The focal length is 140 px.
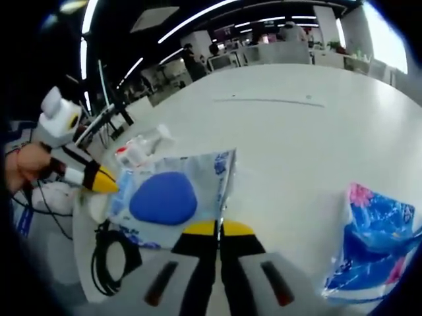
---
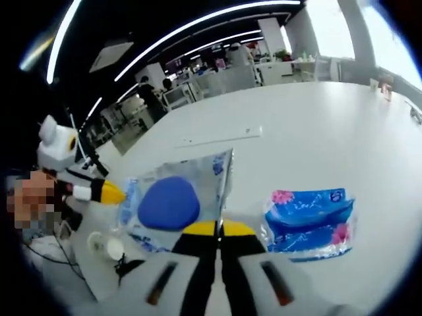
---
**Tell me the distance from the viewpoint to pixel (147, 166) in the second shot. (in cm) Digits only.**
45.4

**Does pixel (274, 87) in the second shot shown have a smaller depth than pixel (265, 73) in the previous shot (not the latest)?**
No.

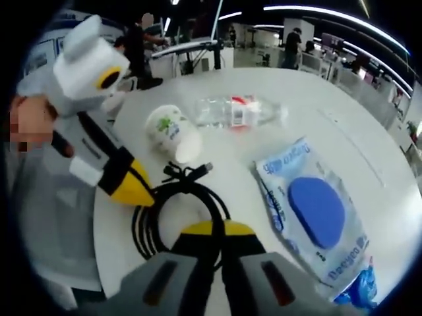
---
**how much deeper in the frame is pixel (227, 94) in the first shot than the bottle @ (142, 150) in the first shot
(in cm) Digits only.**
14.8

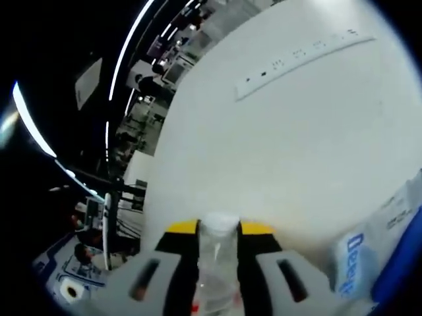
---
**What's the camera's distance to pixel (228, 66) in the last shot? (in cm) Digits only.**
30.1

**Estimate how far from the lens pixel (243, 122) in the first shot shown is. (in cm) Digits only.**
24.1

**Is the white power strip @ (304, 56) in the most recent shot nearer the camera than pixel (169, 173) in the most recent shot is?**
Yes.

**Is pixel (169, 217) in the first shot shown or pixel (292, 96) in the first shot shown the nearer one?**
pixel (169, 217) in the first shot shown

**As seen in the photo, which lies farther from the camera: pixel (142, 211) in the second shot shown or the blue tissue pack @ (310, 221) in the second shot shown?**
pixel (142, 211) in the second shot shown

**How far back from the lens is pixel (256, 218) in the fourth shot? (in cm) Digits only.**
12.4

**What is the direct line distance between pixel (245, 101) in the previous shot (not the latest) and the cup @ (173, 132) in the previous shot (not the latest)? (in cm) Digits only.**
12.9

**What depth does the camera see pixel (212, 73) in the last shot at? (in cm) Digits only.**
37.3

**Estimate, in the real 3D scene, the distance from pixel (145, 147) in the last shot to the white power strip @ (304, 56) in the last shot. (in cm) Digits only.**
532.9

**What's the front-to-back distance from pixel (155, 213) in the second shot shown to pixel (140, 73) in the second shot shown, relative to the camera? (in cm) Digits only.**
419.1

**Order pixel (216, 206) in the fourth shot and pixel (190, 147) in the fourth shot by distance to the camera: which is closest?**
pixel (216, 206) in the fourth shot

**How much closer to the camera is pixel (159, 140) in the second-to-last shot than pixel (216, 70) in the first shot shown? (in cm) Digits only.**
211.0

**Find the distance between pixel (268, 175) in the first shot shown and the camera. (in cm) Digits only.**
14.6

